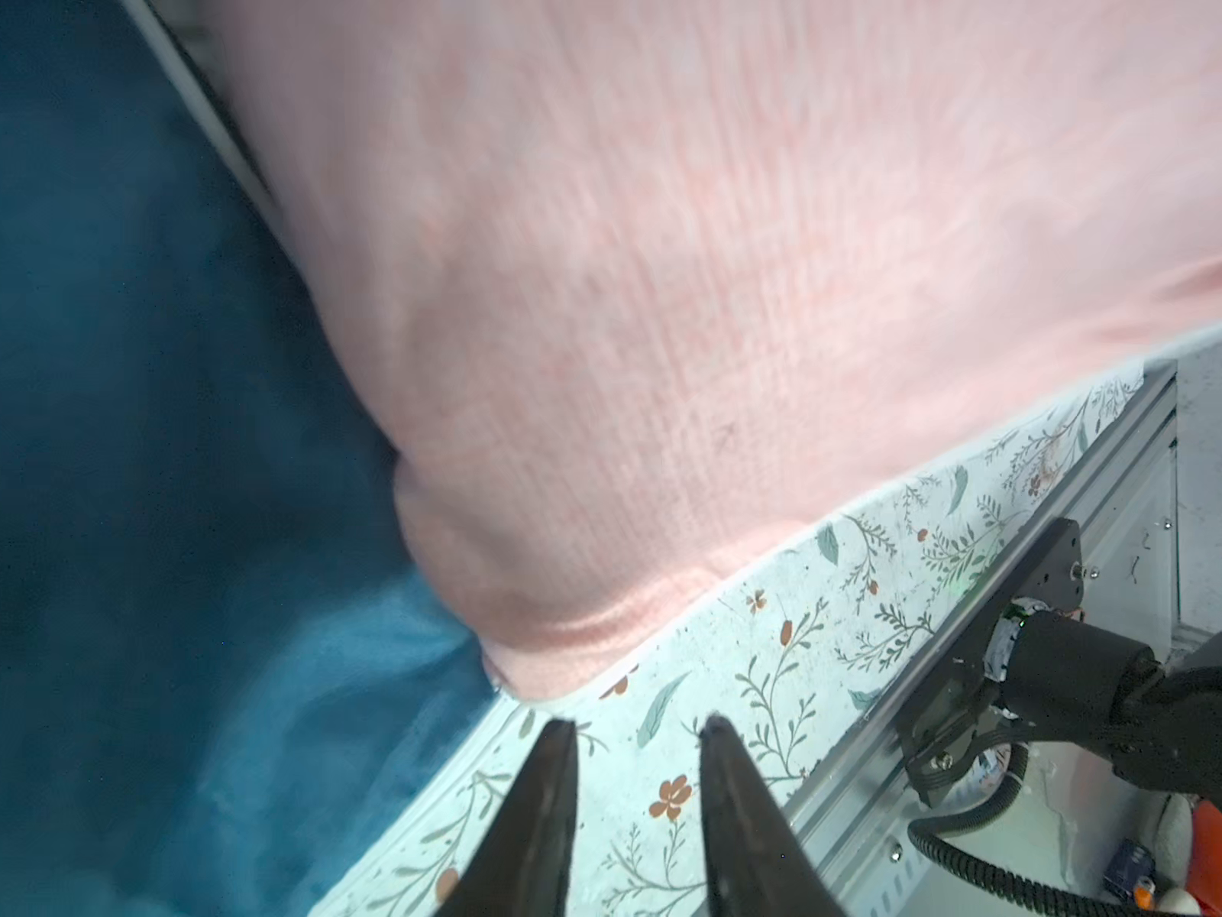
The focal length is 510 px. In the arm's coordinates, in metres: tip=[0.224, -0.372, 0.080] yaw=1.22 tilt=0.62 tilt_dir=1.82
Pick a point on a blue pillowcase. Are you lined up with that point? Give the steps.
Blue pillowcase: pixel (111, 476)
Going straight down, the gripper lands at: (544, 606)
Gap right in the image ~ -0.086 m
Gap up in the image ~ 0.046 m
Image right, in the arm's axes = (cos(yaw), sin(yaw)) = (cos(1.22), sin(1.22)) = (0.344, 0.939)
Image up, in the arm's axes = (-sin(yaw), cos(yaw)) = (-0.939, 0.344)
Move = gap right * image right + gap up * image up = -0.086 * (0.344, 0.939) + 0.046 * (-0.939, 0.344) = (-0.073, -0.065) m
Goal = tip + move = (0.224, -0.372) + (-0.073, -0.065) = (0.151, -0.437) m
Distance to move = sqrt((-0.073)**2 + (-0.065)**2) = 0.098 m
Lined up (within 0.02 m)? 0.098 >= 0.02, so no
